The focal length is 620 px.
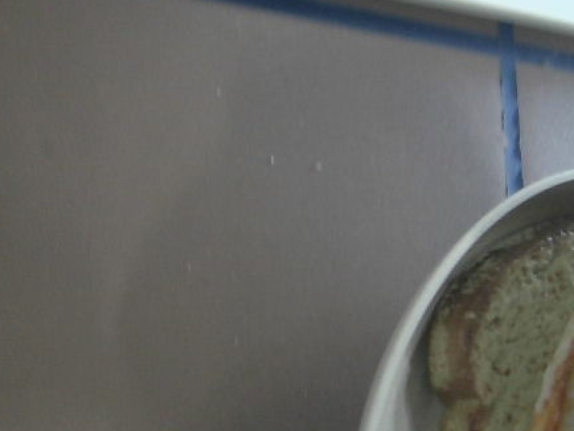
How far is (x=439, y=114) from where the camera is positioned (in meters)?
0.275

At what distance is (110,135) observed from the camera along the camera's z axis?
0.715 ft

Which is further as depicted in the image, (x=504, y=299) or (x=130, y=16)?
(x=130, y=16)

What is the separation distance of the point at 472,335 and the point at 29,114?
0.520ft

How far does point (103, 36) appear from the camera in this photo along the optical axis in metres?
0.221

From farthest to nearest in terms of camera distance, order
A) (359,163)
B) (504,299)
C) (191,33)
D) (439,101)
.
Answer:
(439,101)
(359,163)
(191,33)
(504,299)

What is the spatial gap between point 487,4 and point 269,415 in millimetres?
212

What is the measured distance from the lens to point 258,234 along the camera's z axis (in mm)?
235

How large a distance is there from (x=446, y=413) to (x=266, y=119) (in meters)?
0.126

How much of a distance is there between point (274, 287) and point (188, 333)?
0.119ft

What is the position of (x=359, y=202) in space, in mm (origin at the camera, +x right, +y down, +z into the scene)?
(30, -5, 254)

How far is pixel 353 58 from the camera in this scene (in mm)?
261

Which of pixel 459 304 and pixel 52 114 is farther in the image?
pixel 52 114

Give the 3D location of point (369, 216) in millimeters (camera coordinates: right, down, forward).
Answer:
(34, 0, 255)

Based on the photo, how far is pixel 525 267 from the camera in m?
0.178

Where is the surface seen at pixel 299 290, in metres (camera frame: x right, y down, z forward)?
(0.005, 0.029, 0.238)

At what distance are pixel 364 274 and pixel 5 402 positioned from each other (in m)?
0.135

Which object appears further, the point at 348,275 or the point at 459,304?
the point at 348,275

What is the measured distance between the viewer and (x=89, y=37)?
0.219m

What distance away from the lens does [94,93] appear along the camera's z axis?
21.8cm

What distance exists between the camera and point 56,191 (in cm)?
20.9

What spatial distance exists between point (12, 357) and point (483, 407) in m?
0.144

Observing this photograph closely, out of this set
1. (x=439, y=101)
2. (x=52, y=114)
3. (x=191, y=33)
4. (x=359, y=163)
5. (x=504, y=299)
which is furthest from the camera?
(x=439, y=101)
